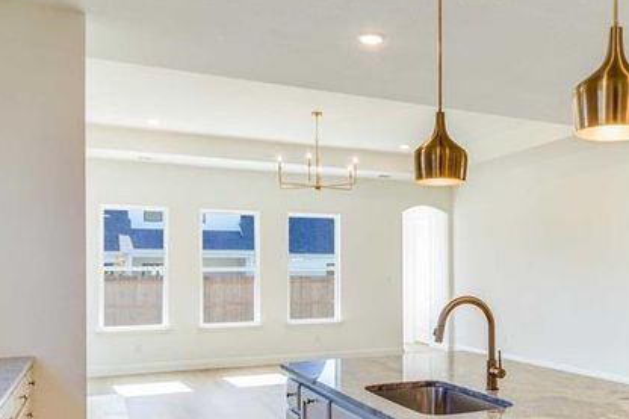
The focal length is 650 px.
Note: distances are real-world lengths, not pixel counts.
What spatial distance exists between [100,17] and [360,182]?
19.9 ft

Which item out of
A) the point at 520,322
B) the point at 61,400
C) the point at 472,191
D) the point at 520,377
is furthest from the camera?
the point at 472,191

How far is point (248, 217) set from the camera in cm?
962

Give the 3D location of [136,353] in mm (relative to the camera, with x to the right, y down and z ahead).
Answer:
(-2212, 1898, 8990)

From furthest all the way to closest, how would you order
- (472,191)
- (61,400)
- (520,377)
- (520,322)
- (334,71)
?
(472,191), (520,322), (334,71), (61,400), (520,377)

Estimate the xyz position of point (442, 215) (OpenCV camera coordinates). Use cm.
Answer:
(206, 9, 1019)

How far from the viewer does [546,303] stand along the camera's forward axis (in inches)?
284

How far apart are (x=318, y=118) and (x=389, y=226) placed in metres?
3.05

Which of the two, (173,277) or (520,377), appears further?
(173,277)

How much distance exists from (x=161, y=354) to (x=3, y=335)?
5.33 metres

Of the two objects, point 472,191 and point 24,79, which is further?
point 472,191

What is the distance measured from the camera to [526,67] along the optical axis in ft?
15.2

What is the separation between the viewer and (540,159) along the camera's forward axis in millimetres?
7540

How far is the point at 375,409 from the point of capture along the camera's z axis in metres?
2.15

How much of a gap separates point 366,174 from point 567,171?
3202 millimetres

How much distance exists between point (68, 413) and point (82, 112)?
170 cm

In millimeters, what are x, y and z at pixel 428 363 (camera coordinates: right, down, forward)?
(573, 772, 3142)

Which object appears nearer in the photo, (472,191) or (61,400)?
(61,400)

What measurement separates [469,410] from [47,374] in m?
2.49

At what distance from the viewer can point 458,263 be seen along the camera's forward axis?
9385mm

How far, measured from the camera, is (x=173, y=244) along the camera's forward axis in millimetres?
9202

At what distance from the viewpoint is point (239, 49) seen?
4609mm

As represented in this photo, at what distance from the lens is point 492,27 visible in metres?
3.95
